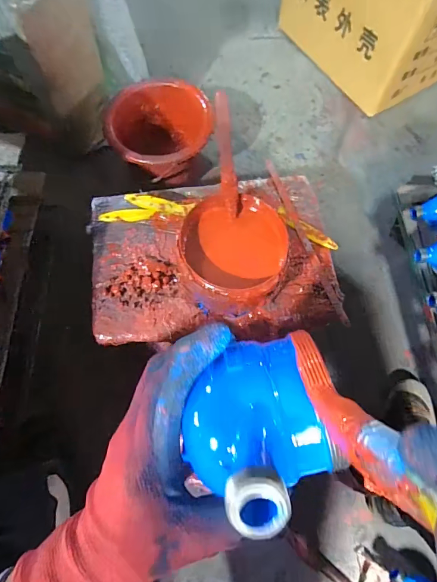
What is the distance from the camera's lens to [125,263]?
607 mm

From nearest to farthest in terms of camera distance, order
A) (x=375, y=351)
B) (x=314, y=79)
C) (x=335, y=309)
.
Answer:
(x=335, y=309) → (x=375, y=351) → (x=314, y=79)

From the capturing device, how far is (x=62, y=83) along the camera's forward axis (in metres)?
0.752

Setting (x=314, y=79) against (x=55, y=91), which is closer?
(x=55, y=91)

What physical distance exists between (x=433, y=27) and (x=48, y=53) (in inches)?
29.65

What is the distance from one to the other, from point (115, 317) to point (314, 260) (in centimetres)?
32.5

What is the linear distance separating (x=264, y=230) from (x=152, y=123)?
489 millimetres

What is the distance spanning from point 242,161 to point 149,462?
32.29 inches

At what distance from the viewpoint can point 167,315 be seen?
57.5 cm

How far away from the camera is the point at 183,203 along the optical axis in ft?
2.045

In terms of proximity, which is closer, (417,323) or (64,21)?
(64,21)

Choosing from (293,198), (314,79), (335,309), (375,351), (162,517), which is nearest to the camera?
(162,517)

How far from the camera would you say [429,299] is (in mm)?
608

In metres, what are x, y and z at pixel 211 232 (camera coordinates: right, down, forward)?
(-0.009, -0.079, 0.513)

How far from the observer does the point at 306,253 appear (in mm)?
608

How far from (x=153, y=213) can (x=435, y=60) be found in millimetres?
786

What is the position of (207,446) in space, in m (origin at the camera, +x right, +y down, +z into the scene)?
(-0.006, 0.078, 0.190)

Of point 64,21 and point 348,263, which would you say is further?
point 348,263

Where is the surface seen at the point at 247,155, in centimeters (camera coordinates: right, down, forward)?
(7.1, -32.6, 90.2)

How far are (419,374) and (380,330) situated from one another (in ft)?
0.363

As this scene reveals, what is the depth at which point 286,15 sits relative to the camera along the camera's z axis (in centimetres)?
100.1

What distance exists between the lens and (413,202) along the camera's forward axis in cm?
71.4

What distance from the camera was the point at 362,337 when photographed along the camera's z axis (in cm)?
76.8
